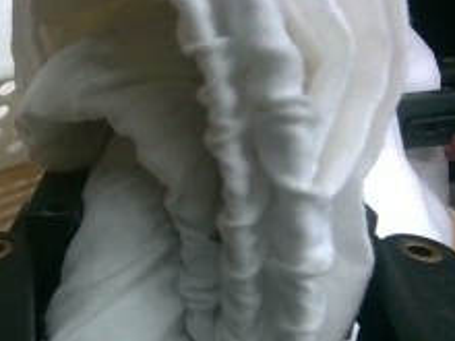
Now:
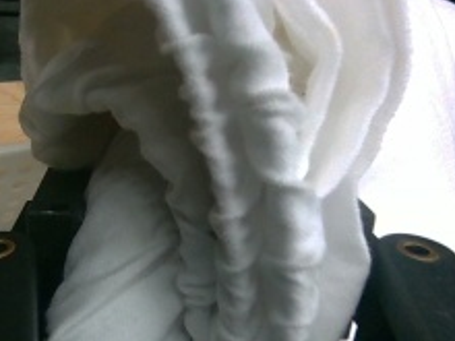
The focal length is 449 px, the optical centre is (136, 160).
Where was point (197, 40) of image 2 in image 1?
moved
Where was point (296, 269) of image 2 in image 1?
moved
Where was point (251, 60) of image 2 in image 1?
moved
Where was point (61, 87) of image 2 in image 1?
moved
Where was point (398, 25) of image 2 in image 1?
moved
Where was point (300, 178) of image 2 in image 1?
moved
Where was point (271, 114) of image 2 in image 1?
moved
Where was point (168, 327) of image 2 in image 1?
moved
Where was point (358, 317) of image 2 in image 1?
on the gripper
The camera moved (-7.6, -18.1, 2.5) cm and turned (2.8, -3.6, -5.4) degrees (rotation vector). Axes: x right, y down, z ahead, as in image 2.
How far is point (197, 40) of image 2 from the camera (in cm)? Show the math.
Same point in image 1: it moved, so can't triangulate
Depth by eye ≈ 5.8 cm
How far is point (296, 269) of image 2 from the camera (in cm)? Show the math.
Same point in image 1: it moved, so can't triangulate
Depth by eye ≈ 5.9 cm
